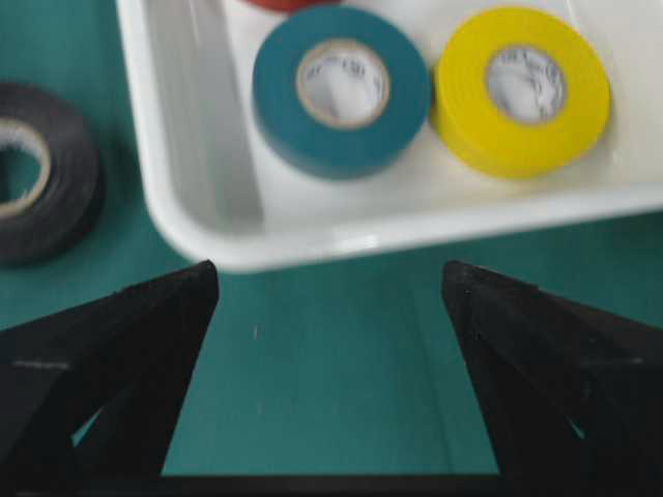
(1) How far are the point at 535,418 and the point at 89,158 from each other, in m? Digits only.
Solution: 0.188
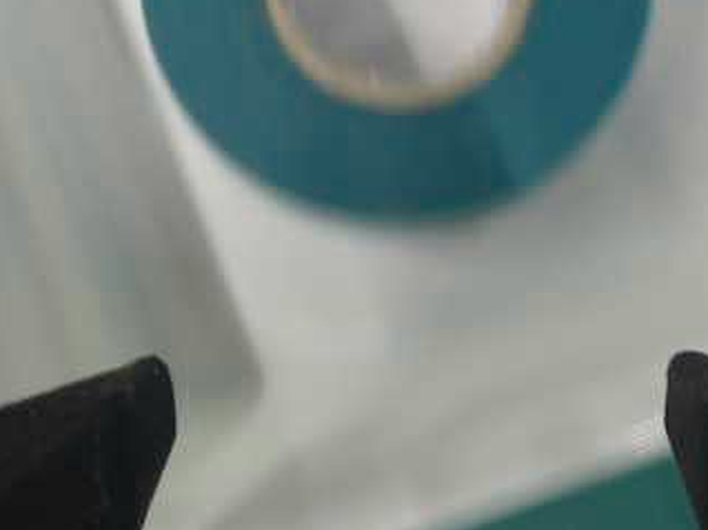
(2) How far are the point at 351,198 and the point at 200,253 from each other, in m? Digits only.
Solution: 0.030
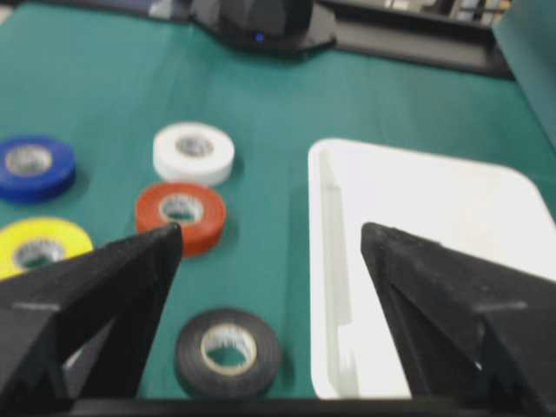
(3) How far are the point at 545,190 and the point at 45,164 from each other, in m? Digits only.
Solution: 0.510
